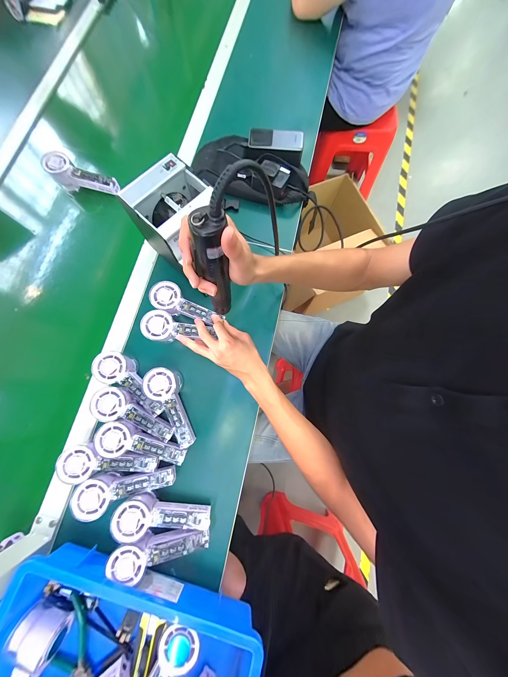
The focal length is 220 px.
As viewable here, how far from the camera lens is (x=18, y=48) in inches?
29.88

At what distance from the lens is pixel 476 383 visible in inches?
6.93

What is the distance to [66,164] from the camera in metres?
0.503

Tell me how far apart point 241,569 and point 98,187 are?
965mm

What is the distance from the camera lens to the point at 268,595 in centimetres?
49.3

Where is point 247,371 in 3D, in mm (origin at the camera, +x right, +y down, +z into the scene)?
(-11, 60, 401)

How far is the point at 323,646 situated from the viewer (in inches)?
16.62

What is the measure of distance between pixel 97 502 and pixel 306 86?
4.646ft

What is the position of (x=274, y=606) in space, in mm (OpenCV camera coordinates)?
(45, 583, 474)

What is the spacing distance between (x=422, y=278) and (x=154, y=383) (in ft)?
1.400

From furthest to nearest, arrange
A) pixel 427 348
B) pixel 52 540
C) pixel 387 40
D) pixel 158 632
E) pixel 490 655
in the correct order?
pixel 387 40
pixel 52 540
pixel 158 632
pixel 427 348
pixel 490 655

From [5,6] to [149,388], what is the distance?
1.315 meters

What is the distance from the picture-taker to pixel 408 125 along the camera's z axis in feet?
5.477

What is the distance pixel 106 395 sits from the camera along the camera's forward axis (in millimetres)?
379

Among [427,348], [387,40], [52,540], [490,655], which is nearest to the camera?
[490,655]

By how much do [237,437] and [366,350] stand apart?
0.296 m

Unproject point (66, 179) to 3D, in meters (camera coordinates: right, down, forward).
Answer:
(-0.446, -0.379, 0.517)

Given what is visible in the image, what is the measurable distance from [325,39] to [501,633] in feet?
4.570

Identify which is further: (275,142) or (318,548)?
(318,548)

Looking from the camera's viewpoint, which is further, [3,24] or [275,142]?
[3,24]

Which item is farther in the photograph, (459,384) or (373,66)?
(373,66)

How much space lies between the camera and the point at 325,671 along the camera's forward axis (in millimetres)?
390

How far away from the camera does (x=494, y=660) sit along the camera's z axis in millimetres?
141
